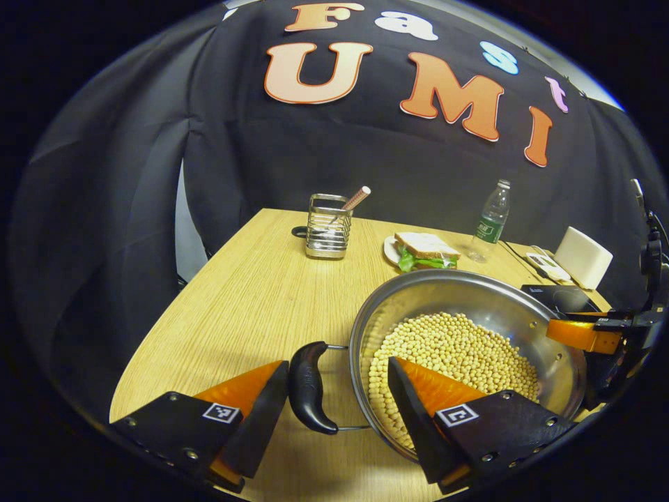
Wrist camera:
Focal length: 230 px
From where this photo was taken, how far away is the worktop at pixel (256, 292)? 269 millimeters
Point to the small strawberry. can't see any small strawberry
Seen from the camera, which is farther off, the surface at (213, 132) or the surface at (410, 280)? the surface at (213, 132)
